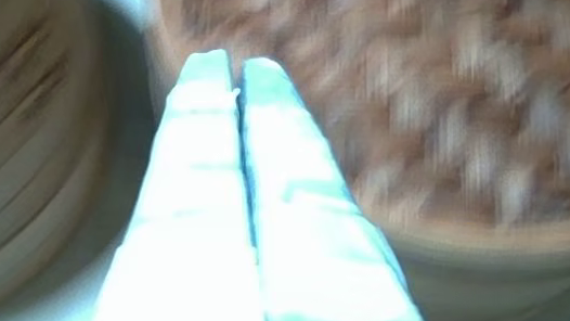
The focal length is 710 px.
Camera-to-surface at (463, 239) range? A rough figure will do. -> It's about 30 cm away.
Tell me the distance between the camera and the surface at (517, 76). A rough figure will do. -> Estimated at 33 cm.
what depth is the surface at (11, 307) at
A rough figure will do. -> 41 cm.
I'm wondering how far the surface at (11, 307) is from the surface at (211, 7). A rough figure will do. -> Roughly 22 cm in a straight line.
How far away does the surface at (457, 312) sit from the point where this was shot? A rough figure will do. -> About 36 cm.
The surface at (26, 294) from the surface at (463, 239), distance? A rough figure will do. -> I'd say 26 cm.
